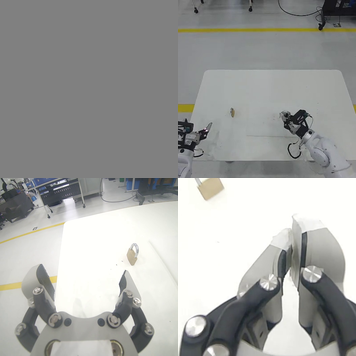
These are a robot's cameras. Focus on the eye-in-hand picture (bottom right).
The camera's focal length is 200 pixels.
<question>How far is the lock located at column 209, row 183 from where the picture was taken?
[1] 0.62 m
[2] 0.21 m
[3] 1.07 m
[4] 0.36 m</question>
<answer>4</answer>
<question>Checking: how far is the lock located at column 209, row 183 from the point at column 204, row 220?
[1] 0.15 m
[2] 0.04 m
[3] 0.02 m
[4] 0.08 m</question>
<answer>4</answer>
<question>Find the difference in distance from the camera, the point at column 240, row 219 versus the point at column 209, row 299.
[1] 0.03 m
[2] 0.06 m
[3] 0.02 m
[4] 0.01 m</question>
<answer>2</answer>
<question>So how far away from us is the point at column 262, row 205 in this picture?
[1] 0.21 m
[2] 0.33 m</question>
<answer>2</answer>
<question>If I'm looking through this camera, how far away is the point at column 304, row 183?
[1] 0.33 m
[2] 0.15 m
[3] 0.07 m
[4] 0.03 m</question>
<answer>1</answer>
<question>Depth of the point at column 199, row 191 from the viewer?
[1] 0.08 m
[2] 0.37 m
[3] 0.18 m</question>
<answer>2</answer>
